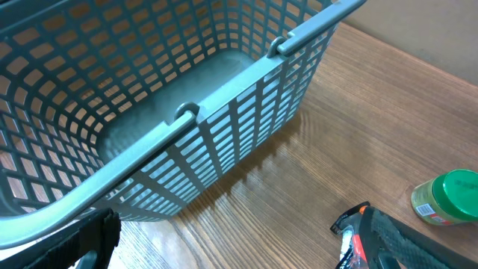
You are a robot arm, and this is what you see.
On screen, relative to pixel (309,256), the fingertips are higher.
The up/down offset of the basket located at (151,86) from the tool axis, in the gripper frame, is 5.3 centimetres down.
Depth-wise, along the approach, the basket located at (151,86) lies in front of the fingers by 40.5 centimetres.
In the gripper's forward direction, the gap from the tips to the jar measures 18.3 centimetres.
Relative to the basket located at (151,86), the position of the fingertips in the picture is lower.
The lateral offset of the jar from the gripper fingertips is 27.8 centimetres to the right.
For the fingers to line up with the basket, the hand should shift 17.5 centimetres to the left.
